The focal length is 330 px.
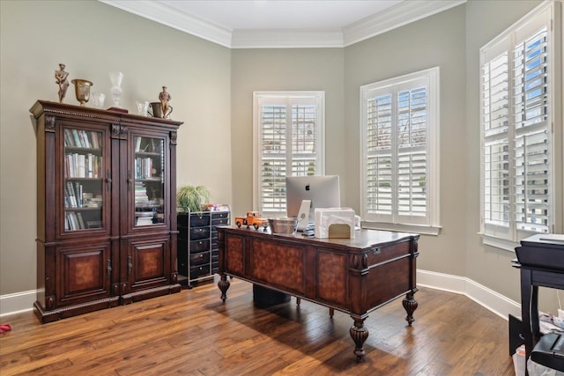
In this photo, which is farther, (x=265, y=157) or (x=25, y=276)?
(x=265, y=157)

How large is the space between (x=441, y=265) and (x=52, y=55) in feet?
16.1

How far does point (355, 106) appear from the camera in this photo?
4.79 m

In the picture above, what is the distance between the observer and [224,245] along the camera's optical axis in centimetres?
348

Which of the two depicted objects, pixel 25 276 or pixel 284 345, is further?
pixel 25 276

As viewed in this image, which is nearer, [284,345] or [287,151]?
[284,345]

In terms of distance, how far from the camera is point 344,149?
491 centimetres

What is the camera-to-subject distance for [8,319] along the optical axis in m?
3.07

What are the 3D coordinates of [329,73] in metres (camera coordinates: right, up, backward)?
(0.70, 1.71, -4.95)

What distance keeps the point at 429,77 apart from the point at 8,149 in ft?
15.1

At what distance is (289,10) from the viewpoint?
438 cm

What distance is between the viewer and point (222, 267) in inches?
137

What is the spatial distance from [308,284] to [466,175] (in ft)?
7.72

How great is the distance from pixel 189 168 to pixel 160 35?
69.7 inches

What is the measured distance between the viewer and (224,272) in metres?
3.48

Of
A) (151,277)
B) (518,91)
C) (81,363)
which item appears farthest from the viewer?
(151,277)

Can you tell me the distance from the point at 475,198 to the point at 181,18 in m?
4.30

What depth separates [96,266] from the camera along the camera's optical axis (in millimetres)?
3318

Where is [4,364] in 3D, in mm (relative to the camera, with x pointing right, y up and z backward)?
(-1920, -1221, -2293)

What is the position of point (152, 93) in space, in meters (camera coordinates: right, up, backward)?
(-1.66, 1.20, -4.23)

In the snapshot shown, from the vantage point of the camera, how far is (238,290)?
393 centimetres

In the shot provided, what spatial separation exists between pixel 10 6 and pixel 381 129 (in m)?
4.28

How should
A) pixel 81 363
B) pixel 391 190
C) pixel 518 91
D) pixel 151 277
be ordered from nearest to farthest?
pixel 81 363
pixel 518 91
pixel 151 277
pixel 391 190
